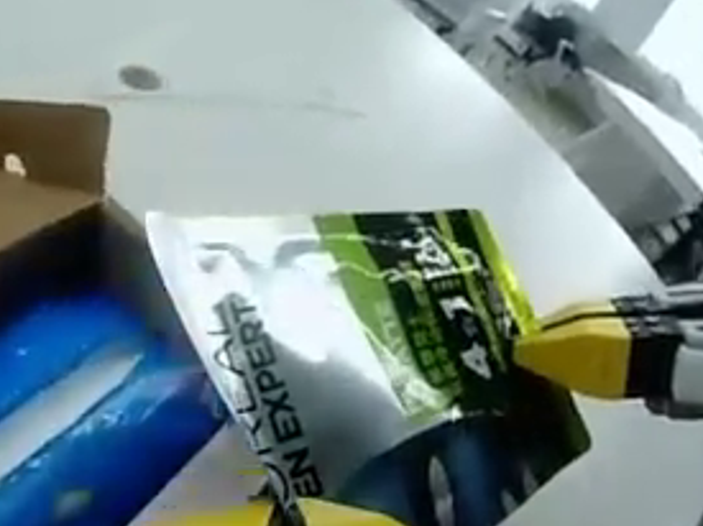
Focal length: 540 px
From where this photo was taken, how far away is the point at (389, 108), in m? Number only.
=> 0.637
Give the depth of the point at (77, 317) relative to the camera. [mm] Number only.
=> 198
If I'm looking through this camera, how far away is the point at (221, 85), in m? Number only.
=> 0.489
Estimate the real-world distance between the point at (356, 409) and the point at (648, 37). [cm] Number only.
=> 542.4
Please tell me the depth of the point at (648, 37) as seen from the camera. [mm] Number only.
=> 4239
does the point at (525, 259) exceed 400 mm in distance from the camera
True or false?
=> True.
